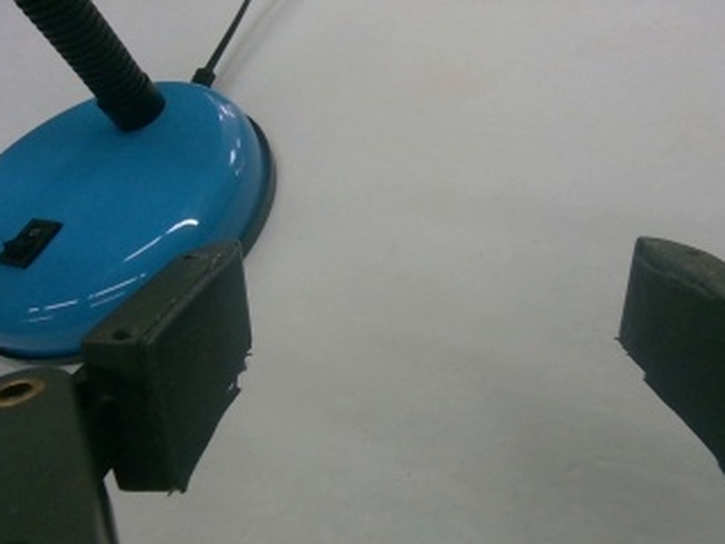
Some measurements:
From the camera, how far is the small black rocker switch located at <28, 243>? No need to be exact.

189 millimetres.

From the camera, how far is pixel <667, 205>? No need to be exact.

161 millimetres.

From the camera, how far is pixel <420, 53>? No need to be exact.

247 millimetres.

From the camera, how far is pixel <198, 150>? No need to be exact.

202 millimetres.

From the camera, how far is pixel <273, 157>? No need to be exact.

224 millimetres.

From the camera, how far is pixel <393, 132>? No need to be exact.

217 millimetres.

